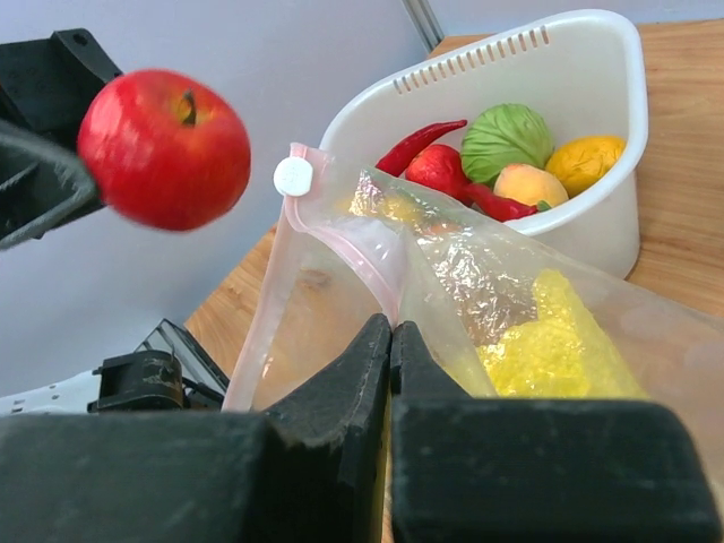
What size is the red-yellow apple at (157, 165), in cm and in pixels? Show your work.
Real span ≈ 7.2 cm
Opposite edges: (131, 219), (199, 83)
Span in the image = √((199 - 131)² + (219 - 83)²) = 152 px
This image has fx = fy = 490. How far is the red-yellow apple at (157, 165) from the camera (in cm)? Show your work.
Distance from the camera = focal length × real span / span in the image = 490 × 7.2 / 152 = 23.2 cm
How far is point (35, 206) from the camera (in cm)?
24.2
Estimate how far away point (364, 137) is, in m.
0.596
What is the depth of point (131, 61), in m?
0.656
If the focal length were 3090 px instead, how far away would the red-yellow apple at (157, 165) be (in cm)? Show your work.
Distance from the camera = focal length × real span / span in the image = 3090 × 7.2 / 152 = 146.4 cm
